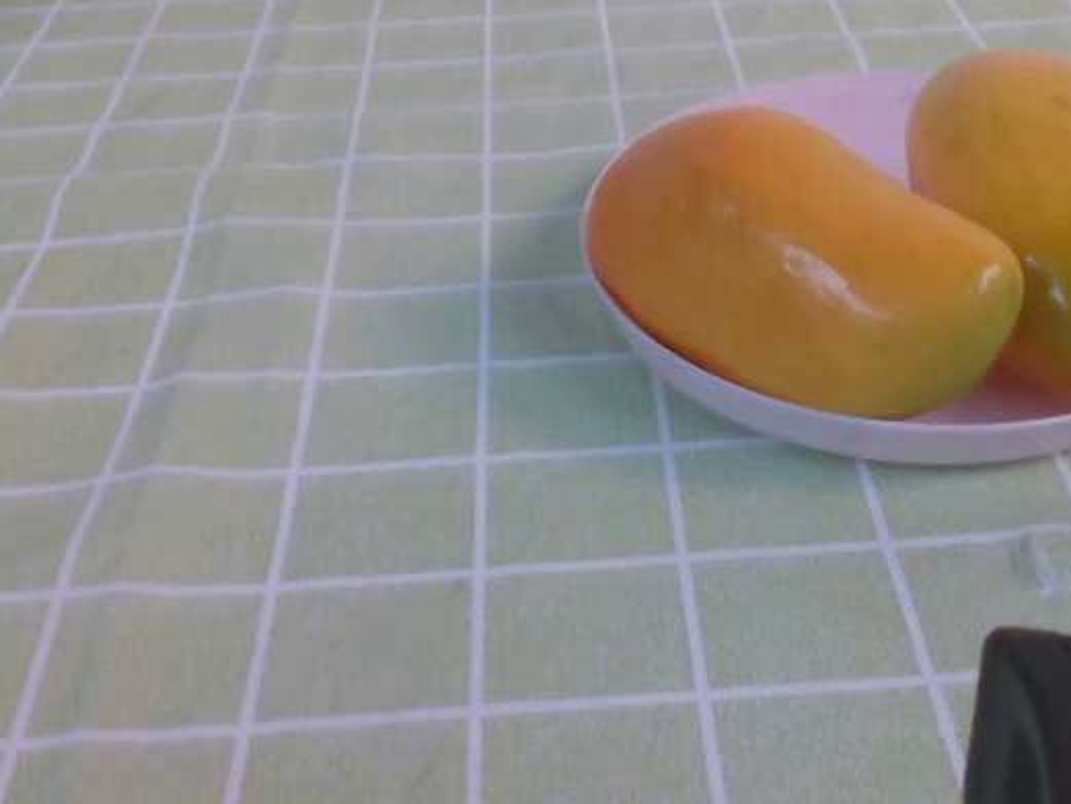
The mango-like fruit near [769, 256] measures 2.5 inches across.
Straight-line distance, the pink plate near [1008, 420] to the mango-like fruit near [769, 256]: 3.0 inches.
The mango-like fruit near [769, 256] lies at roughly 11.5 inches from the camera.
